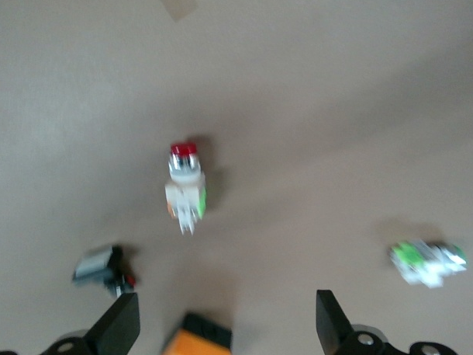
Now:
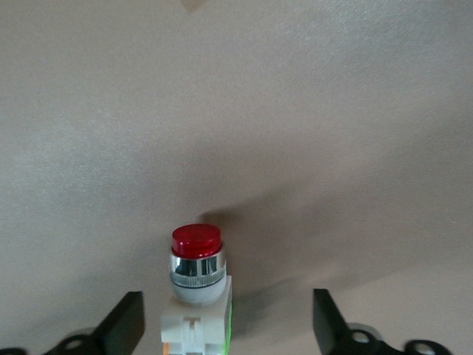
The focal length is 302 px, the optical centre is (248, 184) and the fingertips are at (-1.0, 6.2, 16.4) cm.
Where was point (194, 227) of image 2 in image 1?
[180, 143]
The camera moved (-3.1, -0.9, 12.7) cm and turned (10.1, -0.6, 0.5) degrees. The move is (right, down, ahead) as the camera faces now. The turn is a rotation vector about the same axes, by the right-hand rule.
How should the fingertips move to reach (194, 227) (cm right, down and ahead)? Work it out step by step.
Match in image 1: (180, 143)
Lens distortion: small
With the camera's turn undone = (180, 143) rotated by (-10.1, 0.6, -0.5) degrees = (184, 197)
Parallax in y = 197 - 227 = -30 px
Pixels from centre = 197 - 184 = 13 px
Depth = (focal length * move down - pixels from centre * move ahead) / parallax = (302 * (-0.9) - 13 * 12.7) / (-30) = (-271.8 - 165.1) / (-30) = -436.9 / (-30) = 14.6 cm
Right of the camera = (x - centre x) * depth / focal length = (194 - 248) * 14.6 / 302 = -2.6 cm
Down from the camera = (y - centre y) * depth / focal length = (227 - 184) * 14.6 / 302 = 2.1 cm
Offset = (right, down, depth) - fingertips = (-2.6, 2.1, 14.6) - (-1.0, 6.2, 16.4) = (-1.6, -4.1, -1.8) cm
Is that point where the fingertips would close? no
